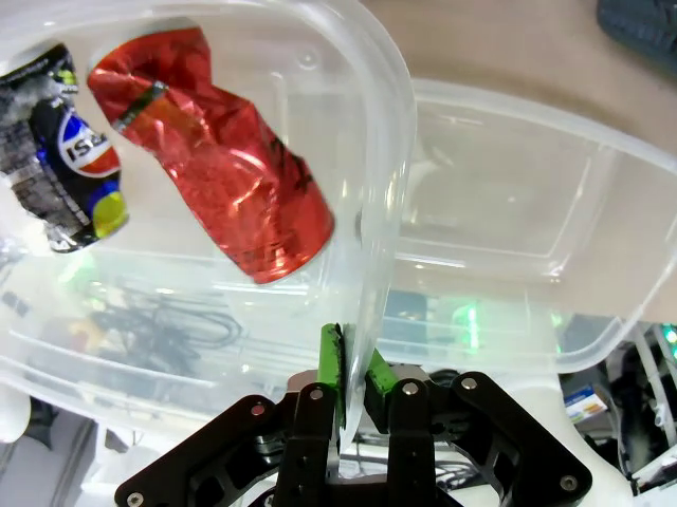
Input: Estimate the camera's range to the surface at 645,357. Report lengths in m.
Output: 1.294m.
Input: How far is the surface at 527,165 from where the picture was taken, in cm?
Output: 27.9cm.
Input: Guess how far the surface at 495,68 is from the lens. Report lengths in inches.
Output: 9.3in.
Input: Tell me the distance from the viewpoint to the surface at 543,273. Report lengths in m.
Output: 0.348m.
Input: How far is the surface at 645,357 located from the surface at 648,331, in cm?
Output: 36.1cm.
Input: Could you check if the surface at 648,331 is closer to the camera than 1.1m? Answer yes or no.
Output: No.
